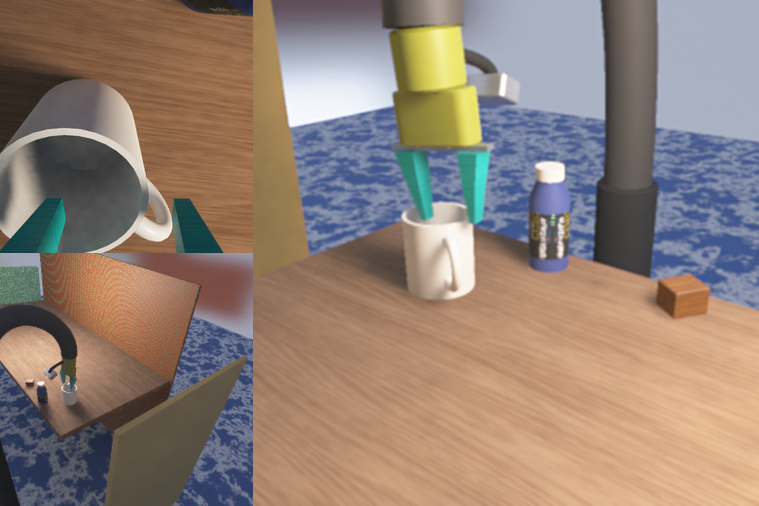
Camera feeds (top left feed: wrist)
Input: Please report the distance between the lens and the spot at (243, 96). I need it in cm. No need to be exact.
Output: 19
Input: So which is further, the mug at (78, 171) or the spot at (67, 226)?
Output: mug at (78, 171)
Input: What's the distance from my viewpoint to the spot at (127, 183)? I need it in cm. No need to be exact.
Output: 16
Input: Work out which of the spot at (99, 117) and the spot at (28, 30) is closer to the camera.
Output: spot at (99, 117)
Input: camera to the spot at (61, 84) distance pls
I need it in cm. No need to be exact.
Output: 17
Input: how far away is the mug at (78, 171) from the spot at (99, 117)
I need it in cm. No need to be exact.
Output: 9
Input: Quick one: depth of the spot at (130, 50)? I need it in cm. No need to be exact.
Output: 17
